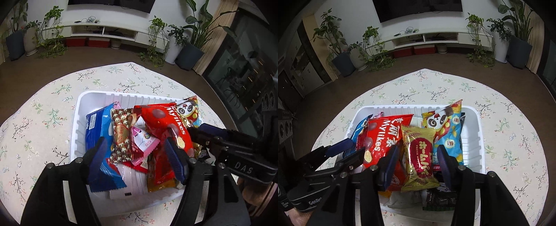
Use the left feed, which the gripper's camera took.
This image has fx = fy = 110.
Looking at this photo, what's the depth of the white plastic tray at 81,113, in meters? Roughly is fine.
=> 0.18 meters.
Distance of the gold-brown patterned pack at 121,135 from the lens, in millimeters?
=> 148 millimeters.
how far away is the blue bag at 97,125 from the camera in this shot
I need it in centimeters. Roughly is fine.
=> 15 centimeters.
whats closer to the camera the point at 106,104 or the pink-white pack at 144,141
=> The pink-white pack at 144,141.
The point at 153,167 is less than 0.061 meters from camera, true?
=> No.
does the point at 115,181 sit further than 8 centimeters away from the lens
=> Yes.
